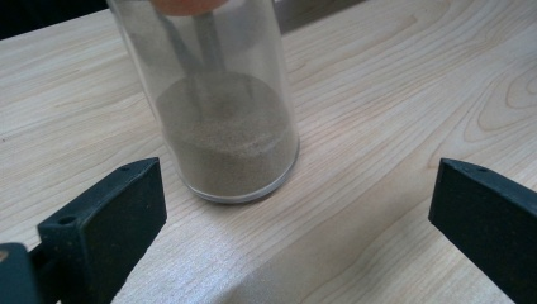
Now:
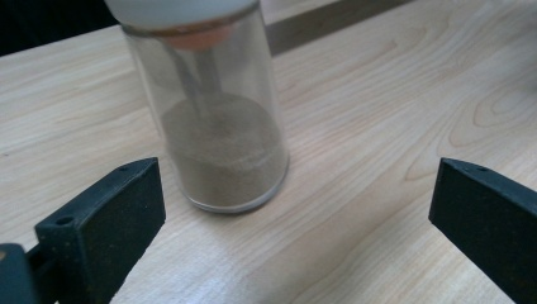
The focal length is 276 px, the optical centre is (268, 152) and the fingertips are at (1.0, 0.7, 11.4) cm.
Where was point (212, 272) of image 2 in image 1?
[214, 268]
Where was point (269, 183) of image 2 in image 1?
[276, 170]
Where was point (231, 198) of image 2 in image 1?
[235, 187]
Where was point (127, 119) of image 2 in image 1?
[127, 103]
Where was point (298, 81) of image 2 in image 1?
[309, 60]
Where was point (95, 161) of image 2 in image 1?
[93, 147]
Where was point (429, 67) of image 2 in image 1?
[454, 44]
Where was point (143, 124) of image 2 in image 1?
[144, 108]
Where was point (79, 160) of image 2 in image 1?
[77, 146]
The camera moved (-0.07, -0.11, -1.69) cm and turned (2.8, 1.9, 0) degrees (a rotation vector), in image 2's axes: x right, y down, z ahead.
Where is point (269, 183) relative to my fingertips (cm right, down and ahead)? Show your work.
Match in image 1: (276, 170)
Lens distortion: small
Without the rotation = (276, 170) rotated by (-2.8, -1.9, 0) degrees = (267, 184)
Disparity in x = 267 - 269 = -2 px, too small to triangulate
Depth by eye ≈ 19.2 cm
Right of the camera = (x - centre x) × depth / focal length = (269 - 268) × 19.2 / 276 = 0.1 cm
Down from the camera = (y - centre y) × depth / focal length = (183 - 152) × 19.2 / 276 = 2.2 cm
From the fingertips = (right, down, depth) - fingertips = (0.1, 2.2, 19.2) - (1.0, 0.7, 11.4) = (-0.9, 1.5, 7.8) cm
Would closing now pinch that exact spot? no
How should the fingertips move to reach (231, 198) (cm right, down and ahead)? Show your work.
Match in image 1: (235, 187)
Lens distortion: small
Without the rotation = (235, 187) rotated by (-2.8, -1.9, 0) degrees = (225, 201)
Disparity in x = 225 - 231 = -6 px, too small to triangulate
Depth by eye ≈ 18.4 cm
Right of the camera = (x - centre x) × depth / focal length = (231 - 268) × 18.4 / 276 = -2.5 cm
Down from the camera = (y - centre y) × depth / focal length = (198 - 152) × 18.4 / 276 = 3.1 cm
From the fingertips = (right, down, depth) - fingertips = (-2.5, 3.1, 18.4) - (1.0, 0.7, 11.4) = (-3.5, 2.4, 7.0) cm
Would closing now pinch that exact spot? no
